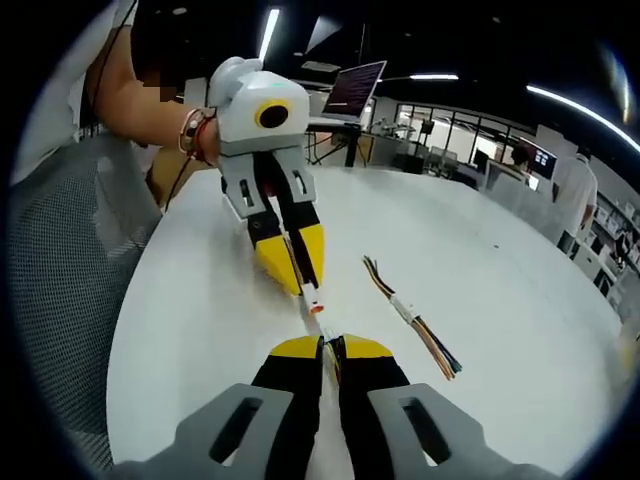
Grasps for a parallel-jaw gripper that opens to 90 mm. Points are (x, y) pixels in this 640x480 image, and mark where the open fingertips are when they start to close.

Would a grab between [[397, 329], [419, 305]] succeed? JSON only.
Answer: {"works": true}

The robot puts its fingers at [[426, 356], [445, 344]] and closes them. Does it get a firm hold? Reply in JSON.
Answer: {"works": false, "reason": "slips"}

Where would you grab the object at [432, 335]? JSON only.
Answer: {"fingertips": [[397, 324], [420, 310]]}

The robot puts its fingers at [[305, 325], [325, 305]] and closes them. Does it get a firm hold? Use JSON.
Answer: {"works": true}

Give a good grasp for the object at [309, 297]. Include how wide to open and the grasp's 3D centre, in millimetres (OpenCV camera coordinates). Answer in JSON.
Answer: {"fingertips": [[298, 323], [323, 302]], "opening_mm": 31, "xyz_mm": [-13, 57, 166]}

